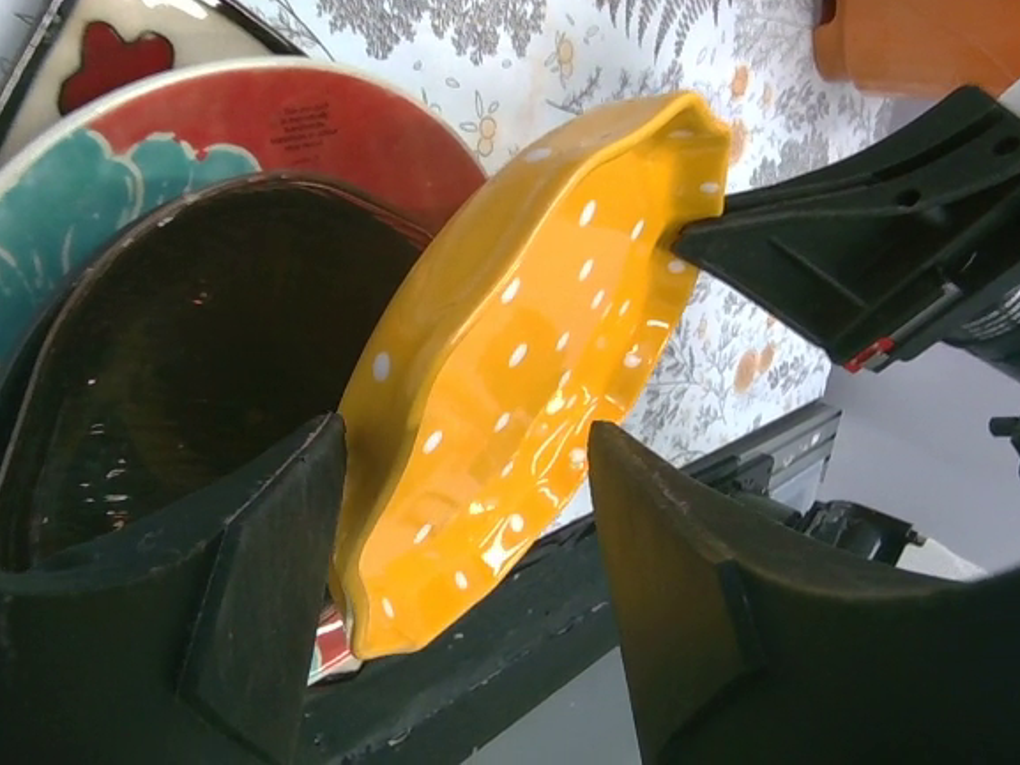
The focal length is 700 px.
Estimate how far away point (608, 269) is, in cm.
24.6
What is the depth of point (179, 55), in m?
0.191
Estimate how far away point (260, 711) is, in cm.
9.1
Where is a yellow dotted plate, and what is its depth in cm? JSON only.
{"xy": [525, 331], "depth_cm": 22.0}
